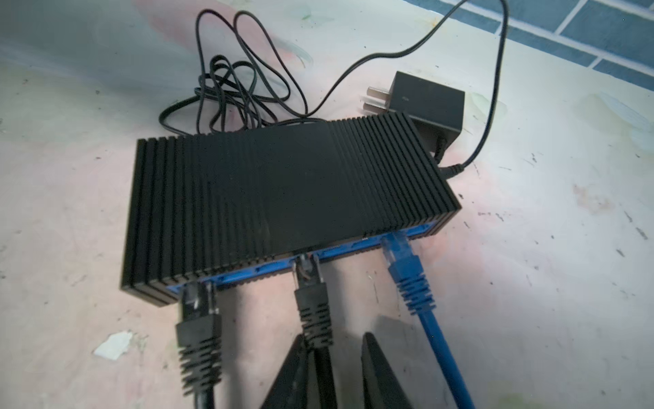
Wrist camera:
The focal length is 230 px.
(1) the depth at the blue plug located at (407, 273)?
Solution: 0.102 m.
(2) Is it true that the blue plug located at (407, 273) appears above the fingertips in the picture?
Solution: Yes.
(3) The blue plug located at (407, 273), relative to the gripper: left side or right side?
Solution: My answer: right.
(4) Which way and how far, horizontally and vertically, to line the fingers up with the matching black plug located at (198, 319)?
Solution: Jog 0.048 m left and 0.018 m up.
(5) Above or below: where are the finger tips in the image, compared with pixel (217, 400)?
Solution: In the image, the finger tips are above pixel (217, 400).
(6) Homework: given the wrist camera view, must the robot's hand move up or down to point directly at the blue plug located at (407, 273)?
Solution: Head up to aim at the blue plug located at (407, 273).
